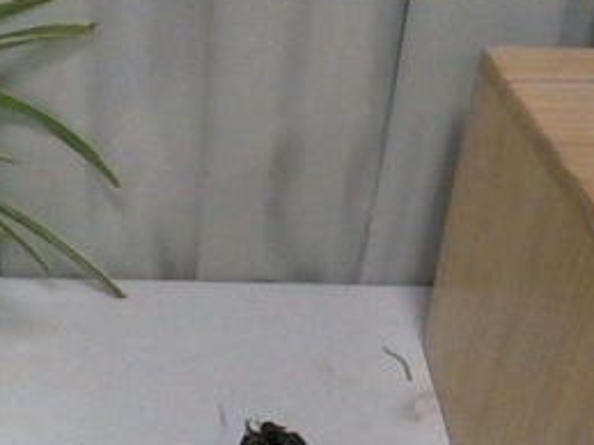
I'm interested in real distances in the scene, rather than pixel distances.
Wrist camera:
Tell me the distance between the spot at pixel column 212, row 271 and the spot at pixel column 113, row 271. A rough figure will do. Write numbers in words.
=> Three inches
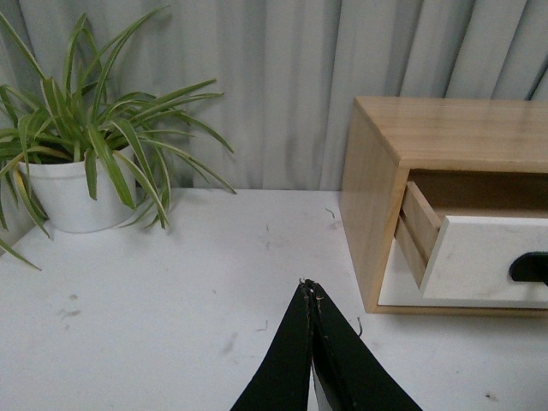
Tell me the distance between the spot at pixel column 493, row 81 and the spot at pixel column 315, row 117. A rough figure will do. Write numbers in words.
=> Twelve inches
